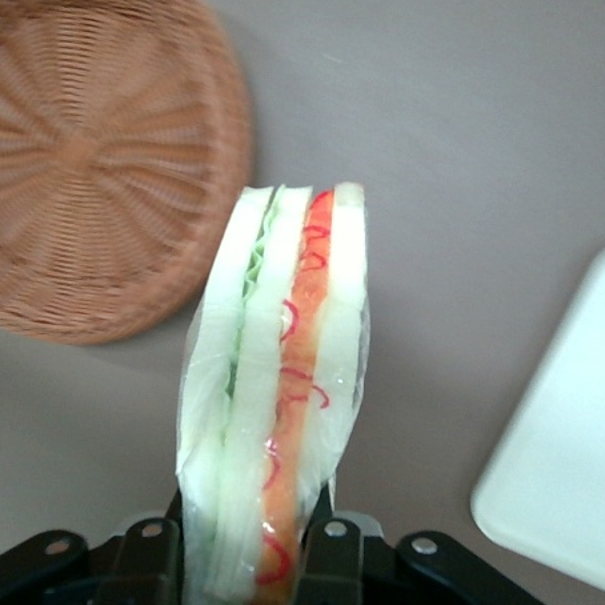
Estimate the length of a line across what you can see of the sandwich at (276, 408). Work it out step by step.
Actual span ≈ 4.9 cm
Edge pixels: (180, 400), (355, 416)
Span in the image = sqrt((355 - 180)^2 + (416 - 400)^2) = 176 px
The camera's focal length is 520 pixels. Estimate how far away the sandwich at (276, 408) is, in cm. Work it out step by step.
Distance = focal length * actual span / span in the image = 520 * 4.9 / 176 = 14.5 cm
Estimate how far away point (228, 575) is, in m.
0.120
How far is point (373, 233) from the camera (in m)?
0.408
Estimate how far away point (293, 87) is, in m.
0.395
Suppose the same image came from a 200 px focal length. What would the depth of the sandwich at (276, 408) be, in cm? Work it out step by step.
Distance = focal length * actual span / span in the image = 200 * 4.9 / 176 = 5.6 cm
